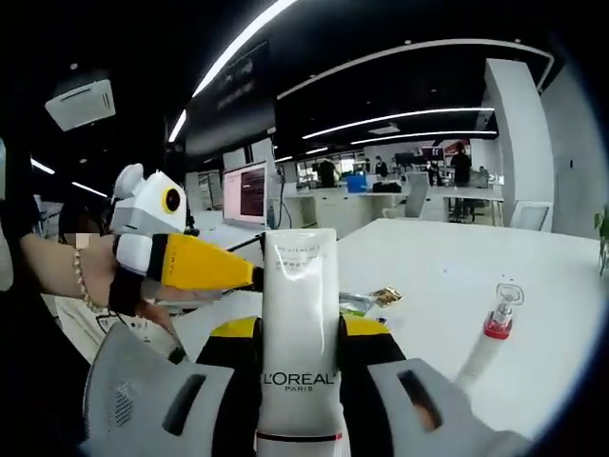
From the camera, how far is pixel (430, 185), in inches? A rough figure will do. 111 in
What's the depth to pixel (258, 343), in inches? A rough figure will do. 4 in
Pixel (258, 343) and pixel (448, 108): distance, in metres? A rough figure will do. 5.44 m
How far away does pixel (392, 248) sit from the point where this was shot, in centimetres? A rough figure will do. 71 cm
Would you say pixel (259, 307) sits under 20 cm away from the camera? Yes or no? no
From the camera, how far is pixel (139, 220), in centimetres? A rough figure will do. 13 cm
